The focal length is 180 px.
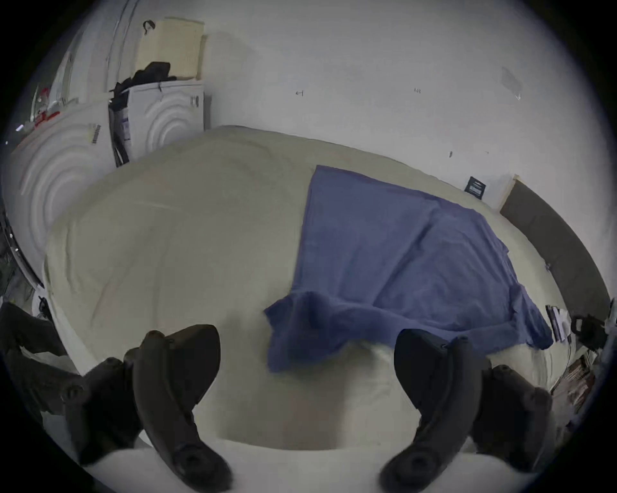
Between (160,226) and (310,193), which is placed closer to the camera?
(160,226)

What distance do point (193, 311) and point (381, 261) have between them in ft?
0.773

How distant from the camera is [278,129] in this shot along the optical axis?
948 mm

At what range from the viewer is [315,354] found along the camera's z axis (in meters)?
0.143

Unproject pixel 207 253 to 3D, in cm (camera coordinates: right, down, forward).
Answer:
(-12.5, 0.7, 20.1)

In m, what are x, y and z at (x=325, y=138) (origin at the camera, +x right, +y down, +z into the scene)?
(0.095, -0.631, 0.936)

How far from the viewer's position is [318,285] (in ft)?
0.647

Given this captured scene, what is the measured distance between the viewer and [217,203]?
0.275 m

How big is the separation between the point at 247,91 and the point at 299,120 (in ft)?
1.296

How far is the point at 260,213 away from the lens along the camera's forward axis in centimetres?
27.3

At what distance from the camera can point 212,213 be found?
25.6 cm

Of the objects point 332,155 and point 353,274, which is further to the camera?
point 332,155

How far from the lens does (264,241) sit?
23.2cm

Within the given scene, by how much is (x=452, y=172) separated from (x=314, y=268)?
1.225 m

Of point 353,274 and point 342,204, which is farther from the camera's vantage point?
point 342,204

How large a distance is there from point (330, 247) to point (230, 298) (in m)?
0.139

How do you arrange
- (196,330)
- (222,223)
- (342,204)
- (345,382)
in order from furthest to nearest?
(342,204) > (222,223) > (345,382) > (196,330)

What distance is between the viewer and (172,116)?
594 mm

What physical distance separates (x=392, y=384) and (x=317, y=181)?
376 mm

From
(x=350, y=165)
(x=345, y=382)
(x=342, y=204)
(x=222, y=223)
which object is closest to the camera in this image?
(x=345, y=382)

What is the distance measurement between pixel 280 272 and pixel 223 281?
2.52 inches

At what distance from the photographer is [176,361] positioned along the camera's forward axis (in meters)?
0.046

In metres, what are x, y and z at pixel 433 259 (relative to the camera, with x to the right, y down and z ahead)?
(0.205, 0.020, 0.258)
